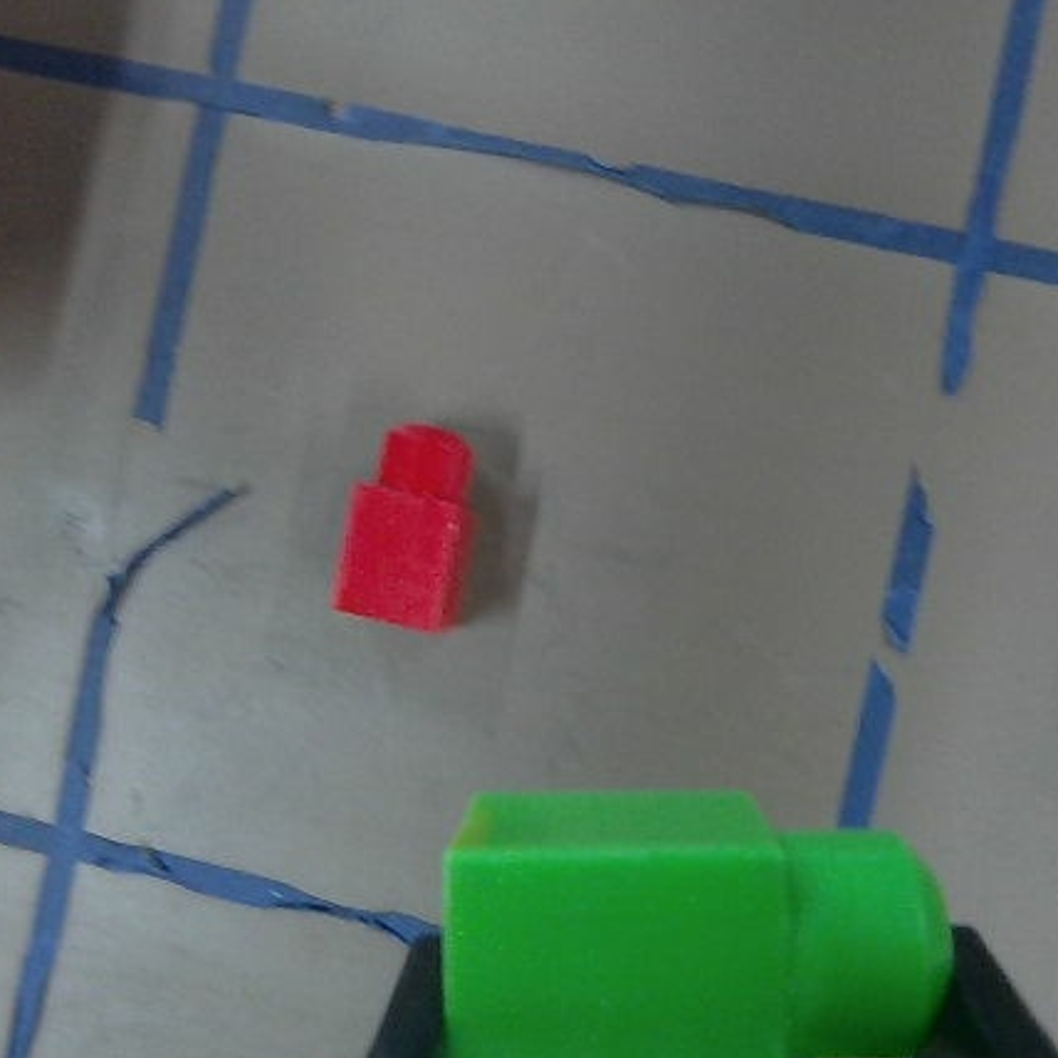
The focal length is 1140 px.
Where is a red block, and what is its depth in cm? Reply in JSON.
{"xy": [411, 522], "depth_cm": 32.3}
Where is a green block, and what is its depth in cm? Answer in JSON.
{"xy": [653, 950], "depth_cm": 12.7}
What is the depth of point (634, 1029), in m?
0.128
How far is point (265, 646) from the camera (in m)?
0.360
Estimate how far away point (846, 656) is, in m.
0.346
